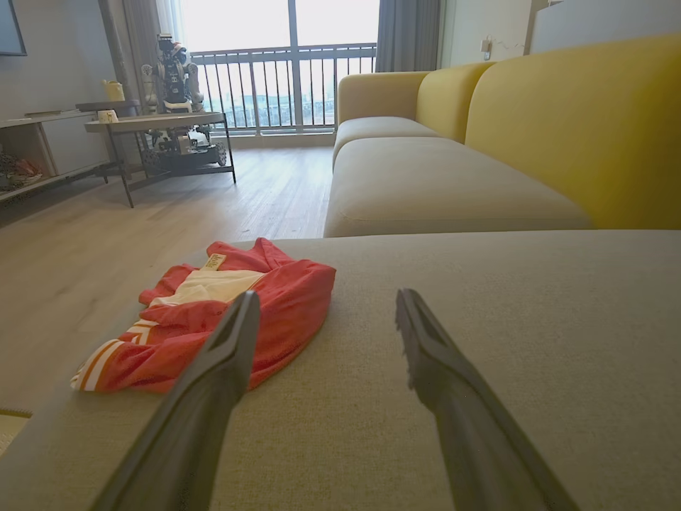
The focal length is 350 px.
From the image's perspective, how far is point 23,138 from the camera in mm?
1987

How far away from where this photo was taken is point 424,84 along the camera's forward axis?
2.594m

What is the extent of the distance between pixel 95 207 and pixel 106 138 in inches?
32.54

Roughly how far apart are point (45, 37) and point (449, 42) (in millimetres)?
3174

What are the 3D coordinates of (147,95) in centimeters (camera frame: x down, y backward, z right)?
(-126.1, -268.0, -151.3)

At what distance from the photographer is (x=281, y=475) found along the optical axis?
211 millimetres

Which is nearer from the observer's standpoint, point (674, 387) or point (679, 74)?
point (674, 387)

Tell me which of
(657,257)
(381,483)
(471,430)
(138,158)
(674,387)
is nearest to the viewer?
(471,430)

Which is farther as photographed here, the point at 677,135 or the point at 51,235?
the point at 51,235

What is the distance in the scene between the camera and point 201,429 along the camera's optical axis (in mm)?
66

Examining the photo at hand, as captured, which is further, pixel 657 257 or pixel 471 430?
pixel 657 257

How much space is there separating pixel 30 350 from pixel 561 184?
1.500m

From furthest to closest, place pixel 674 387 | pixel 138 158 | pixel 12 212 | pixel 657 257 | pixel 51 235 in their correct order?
pixel 138 158, pixel 12 212, pixel 51 235, pixel 657 257, pixel 674 387

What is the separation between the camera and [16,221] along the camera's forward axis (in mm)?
1868

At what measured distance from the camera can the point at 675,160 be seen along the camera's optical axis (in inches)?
25.49

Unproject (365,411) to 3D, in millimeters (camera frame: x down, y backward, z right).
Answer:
(113, -247, 19)

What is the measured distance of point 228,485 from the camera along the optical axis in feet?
0.677

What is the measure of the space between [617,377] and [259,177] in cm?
258.5

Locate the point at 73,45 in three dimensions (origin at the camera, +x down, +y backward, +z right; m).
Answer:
(-1.710, -2.693, -2.156)

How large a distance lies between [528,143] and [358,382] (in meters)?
1.091

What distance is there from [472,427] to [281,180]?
2.572 meters

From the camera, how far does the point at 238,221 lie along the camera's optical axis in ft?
5.801

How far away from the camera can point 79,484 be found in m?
0.208
